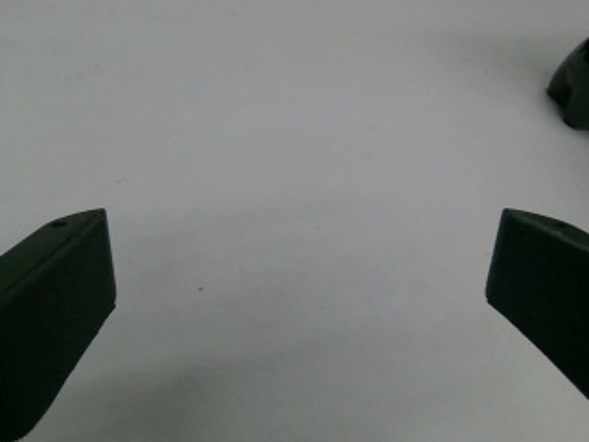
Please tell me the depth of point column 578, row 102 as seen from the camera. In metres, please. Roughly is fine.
~0.23 m
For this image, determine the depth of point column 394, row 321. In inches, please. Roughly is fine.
~6 in
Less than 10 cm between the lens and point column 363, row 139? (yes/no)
no
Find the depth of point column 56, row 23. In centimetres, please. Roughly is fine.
~18 cm
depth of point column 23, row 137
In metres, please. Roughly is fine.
~0.15 m
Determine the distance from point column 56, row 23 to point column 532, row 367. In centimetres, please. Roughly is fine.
~25 cm
